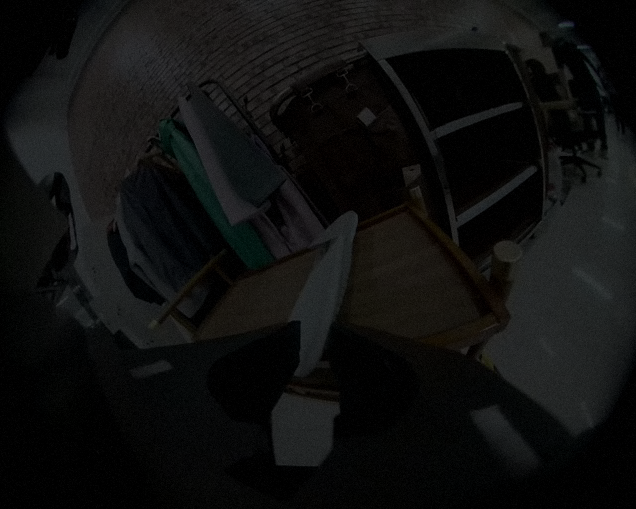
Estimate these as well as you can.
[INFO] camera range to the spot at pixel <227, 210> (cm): 35.6
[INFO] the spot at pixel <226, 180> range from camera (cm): 33.2
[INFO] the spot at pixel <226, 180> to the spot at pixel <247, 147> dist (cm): 9.7
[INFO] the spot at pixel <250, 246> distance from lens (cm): 46.5
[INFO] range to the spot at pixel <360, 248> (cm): 28.9
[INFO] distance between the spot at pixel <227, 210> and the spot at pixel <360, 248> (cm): 34.3
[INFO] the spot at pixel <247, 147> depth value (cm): 31.3
